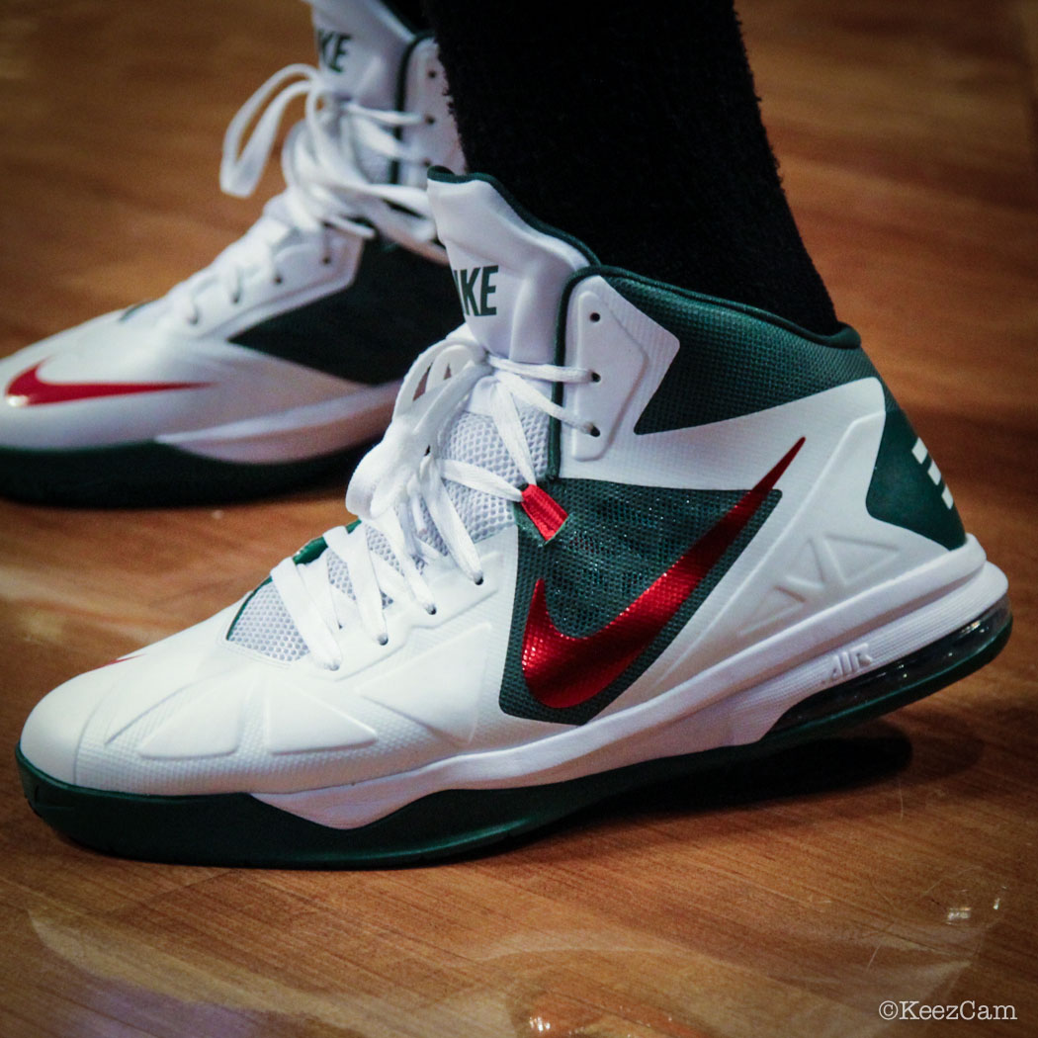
How far does the camera sit from the green outsole at (x=474, y=810)?
~630 mm.

what's the real distance the white basketball sneaker at (x=542, y=585) to the white midsole at (x=700, y=698)
~65 mm.

Find the distance between the red nike swoosh at (x=637, y=623) and the camera.
~619 mm.

